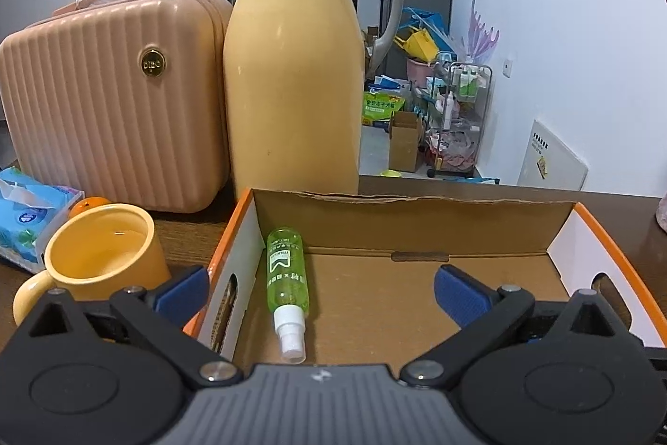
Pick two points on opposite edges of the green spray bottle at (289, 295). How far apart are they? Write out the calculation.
True size ≈ 3.2 cm
Edge pixels: (266, 296), (309, 295)
Apparent size = √((309 − 266)² + (296 − 295)²) = 43 px
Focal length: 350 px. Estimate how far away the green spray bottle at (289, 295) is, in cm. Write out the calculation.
Distance = focal length × true size / apparent size = 350 × 3.2 / 43 = 26.0 cm
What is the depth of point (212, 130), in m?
0.33
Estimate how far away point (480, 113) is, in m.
1.83
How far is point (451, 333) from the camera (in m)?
0.25
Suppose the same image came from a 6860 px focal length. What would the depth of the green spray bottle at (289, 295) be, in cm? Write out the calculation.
Distance = focal length × true size / apparent size = 6860 × 3.2 / 43 = 510.5 cm
